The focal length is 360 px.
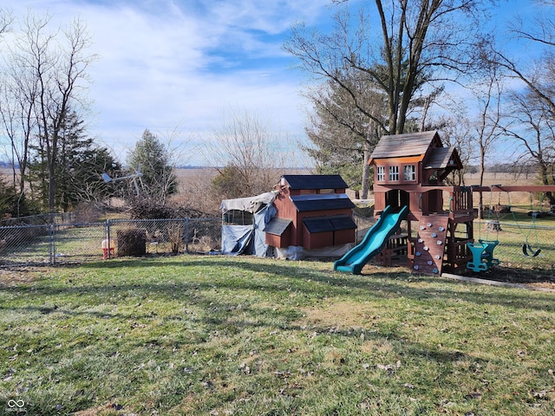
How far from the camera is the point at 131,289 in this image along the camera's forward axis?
7.70m

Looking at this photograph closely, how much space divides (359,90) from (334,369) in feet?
73.7

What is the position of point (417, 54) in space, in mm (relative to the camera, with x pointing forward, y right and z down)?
(16766, 6561, -7211)

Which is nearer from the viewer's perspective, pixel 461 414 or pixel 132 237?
pixel 461 414

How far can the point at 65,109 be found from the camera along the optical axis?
78.7ft

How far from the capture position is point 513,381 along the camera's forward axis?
3795 millimetres

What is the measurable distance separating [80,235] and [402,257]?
596 inches

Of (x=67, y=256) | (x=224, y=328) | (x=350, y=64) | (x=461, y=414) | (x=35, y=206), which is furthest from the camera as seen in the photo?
(x=35, y=206)

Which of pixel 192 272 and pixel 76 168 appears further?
pixel 76 168

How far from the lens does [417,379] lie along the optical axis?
152 inches

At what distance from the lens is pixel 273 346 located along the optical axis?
478 centimetres

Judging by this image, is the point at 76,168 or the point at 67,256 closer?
the point at 67,256

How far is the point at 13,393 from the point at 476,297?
293 inches

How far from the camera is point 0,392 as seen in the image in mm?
3650

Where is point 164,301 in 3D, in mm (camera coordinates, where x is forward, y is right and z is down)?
(6773, -2142, 1764)

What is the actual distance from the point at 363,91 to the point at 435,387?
76.6 ft

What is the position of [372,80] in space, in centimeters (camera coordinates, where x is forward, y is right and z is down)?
(1981, 526, -708)

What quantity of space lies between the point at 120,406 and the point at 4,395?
1.24 metres

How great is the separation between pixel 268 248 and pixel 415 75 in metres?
11.5

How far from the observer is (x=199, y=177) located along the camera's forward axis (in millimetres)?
24531

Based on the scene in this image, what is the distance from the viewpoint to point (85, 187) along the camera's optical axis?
93.8 feet

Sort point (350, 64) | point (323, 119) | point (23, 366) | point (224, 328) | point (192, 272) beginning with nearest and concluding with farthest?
point (23, 366) < point (224, 328) < point (192, 272) < point (350, 64) < point (323, 119)

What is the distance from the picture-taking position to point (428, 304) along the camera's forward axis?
6.54 metres
